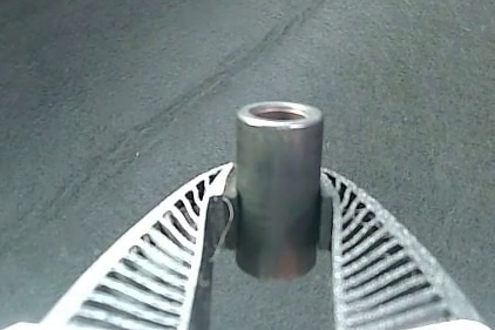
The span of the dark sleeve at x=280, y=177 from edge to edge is 2.0 cm.
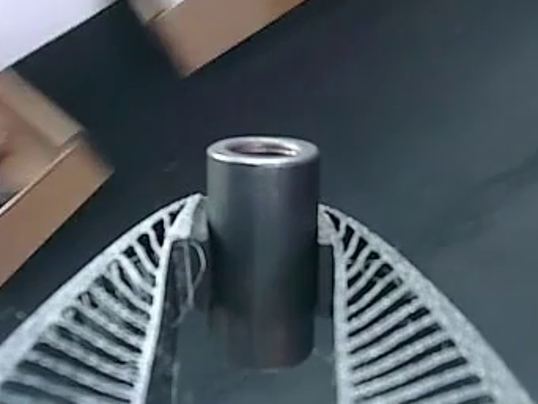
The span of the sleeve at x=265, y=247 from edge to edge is 1.8 cm.
